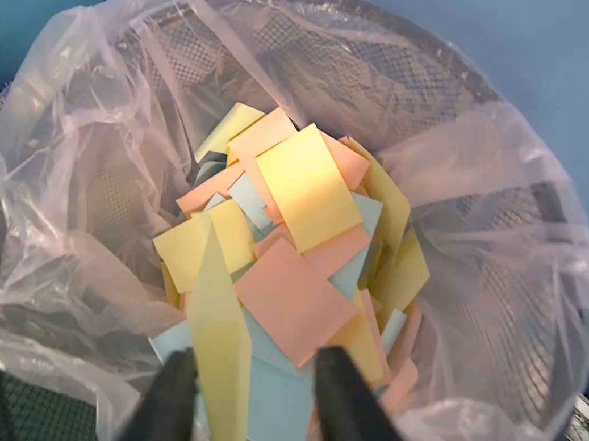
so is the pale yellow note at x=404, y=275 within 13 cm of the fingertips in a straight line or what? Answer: No.
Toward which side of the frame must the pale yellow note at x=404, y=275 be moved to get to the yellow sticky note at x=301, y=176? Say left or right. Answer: left
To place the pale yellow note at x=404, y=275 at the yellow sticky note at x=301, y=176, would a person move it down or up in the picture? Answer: up
